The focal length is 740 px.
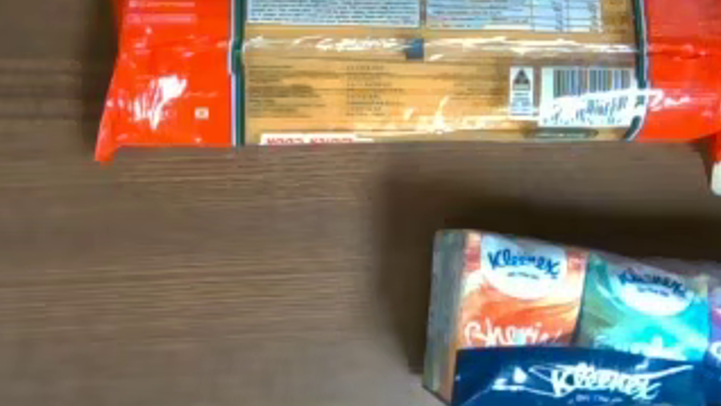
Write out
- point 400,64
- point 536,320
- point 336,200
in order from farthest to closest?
1. point 336,200
2. point 400,64
3. point 536,320

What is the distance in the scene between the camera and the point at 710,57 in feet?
1.117

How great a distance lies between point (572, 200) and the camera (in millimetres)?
366

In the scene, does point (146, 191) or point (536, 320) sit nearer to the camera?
point (536, 320)

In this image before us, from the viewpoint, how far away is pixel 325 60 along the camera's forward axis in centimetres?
31.5

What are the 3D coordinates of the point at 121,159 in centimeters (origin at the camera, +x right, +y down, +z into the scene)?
(-11.0, -2.0, 33.3)

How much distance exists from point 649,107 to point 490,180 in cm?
7.8

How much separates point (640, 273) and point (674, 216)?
0.265 ft

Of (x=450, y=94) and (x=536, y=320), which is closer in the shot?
(x=536, y=320)

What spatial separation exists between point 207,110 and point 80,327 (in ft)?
0.377

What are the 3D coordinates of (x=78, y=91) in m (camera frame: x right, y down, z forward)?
(-0.130, -0.051, 0.331)

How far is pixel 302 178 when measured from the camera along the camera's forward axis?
346mm

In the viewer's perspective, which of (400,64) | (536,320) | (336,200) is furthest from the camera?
(336,200)

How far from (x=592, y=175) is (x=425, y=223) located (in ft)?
0.289

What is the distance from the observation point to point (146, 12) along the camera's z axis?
30.2 cm

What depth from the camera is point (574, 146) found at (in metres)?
0.367

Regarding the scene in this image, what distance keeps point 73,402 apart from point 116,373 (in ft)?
0.074

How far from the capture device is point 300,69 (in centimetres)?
31.5

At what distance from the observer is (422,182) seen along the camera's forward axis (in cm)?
35.5

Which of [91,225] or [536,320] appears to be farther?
[91,225]

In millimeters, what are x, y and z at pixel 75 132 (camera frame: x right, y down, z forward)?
(-131, -32, 330)

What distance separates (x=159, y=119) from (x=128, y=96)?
0.016 meters

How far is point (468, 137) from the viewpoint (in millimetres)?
338
